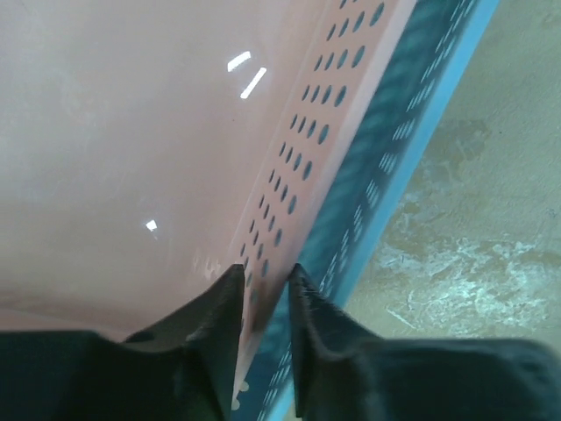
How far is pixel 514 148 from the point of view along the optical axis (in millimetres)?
179

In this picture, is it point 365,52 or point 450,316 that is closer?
point 365,52

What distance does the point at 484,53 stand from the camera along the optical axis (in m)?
0.17

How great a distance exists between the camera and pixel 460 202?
0.19 m

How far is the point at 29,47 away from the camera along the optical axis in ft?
0.57

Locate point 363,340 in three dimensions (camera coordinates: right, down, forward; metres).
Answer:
(0.016, 0.026, 0.070)

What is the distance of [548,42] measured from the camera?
168mm

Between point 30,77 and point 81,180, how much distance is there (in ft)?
0.19

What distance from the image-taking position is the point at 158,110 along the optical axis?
0.19 metres

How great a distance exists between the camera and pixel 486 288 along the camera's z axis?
195 millimetres

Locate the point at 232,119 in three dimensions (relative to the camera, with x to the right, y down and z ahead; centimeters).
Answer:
(-3.0, -5.3, 19.4)

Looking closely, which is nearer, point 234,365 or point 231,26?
point 234,365

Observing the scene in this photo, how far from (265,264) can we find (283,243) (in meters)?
0.02

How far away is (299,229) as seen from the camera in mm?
123

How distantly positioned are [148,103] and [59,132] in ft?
0.17

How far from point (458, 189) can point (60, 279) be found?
240mm

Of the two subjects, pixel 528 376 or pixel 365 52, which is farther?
pixel 365 52

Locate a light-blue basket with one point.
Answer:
(394, 176)

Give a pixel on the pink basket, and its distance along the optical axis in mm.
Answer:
[131,132], 190 mm
